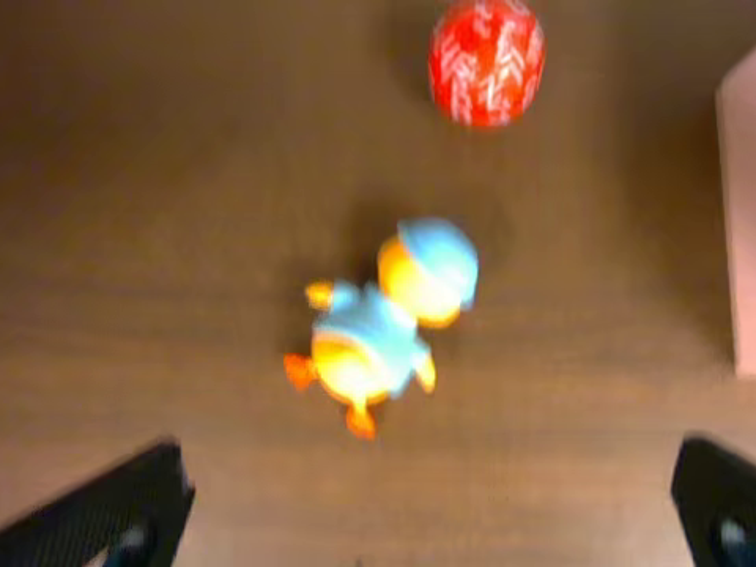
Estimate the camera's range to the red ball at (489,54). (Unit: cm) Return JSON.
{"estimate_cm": 27.3}
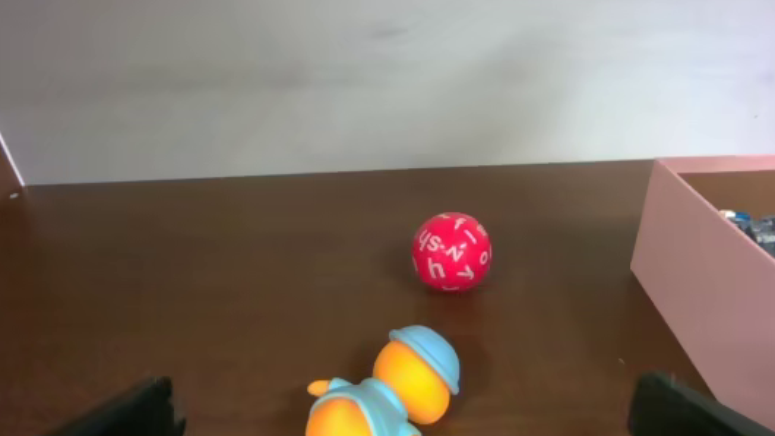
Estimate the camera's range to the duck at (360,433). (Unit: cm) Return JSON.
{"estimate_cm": 23.7}
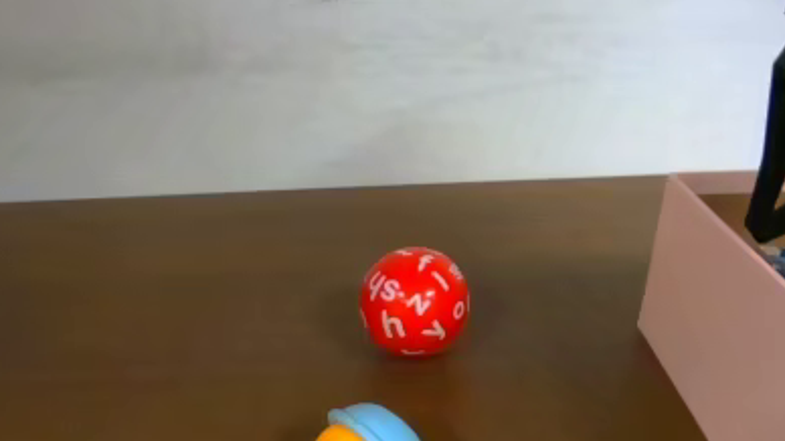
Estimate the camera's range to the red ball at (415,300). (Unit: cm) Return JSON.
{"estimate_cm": 37.1}
